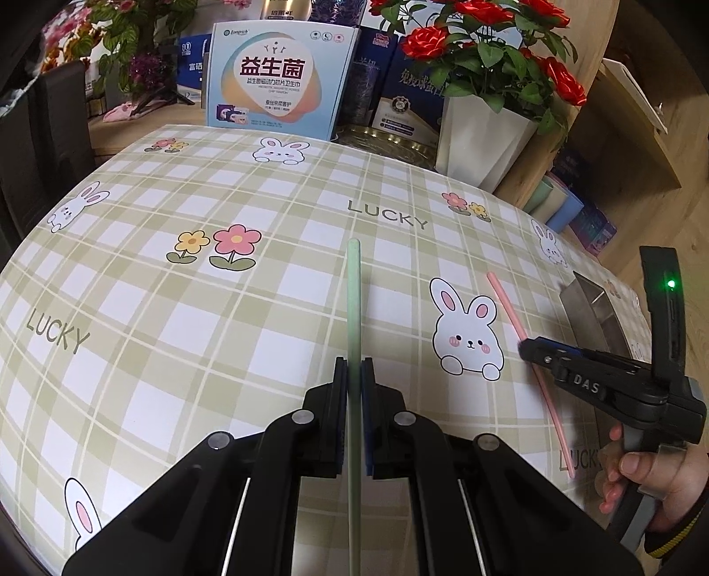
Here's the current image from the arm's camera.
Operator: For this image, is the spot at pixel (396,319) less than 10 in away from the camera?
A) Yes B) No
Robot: A
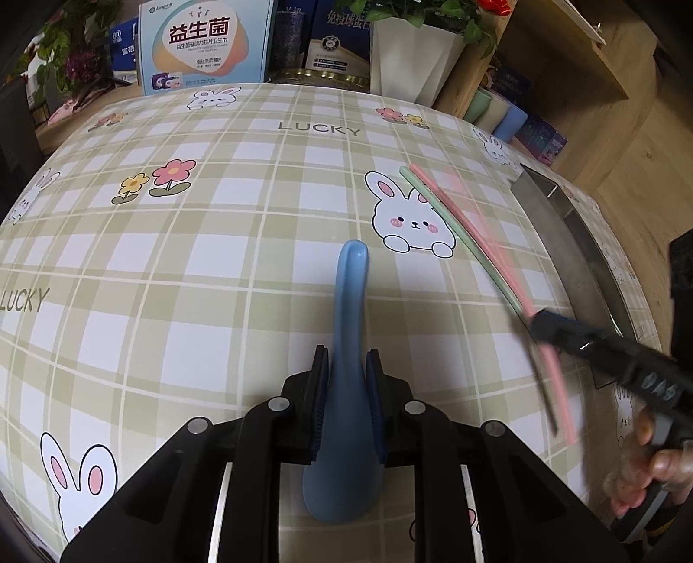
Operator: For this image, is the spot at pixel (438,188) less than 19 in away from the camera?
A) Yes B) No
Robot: A
